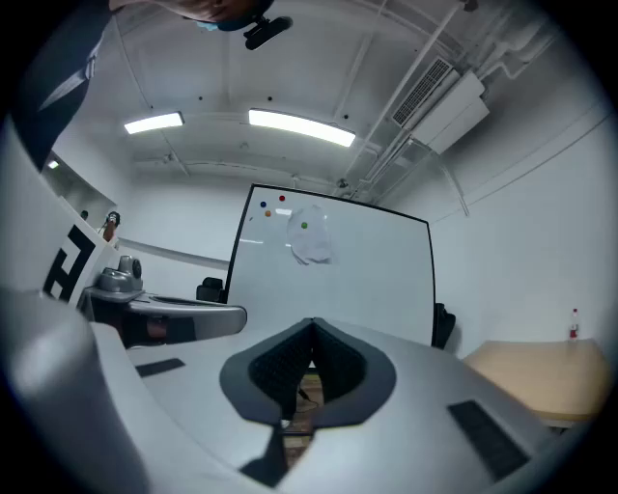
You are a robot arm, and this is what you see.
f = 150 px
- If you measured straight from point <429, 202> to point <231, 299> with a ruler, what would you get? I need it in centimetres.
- 246.0cm
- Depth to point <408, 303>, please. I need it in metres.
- 0.727m
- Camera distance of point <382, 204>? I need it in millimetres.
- 2748mm
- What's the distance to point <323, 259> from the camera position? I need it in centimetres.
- 68.7cm
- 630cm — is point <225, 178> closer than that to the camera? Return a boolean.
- True
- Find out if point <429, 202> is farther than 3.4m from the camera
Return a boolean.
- False
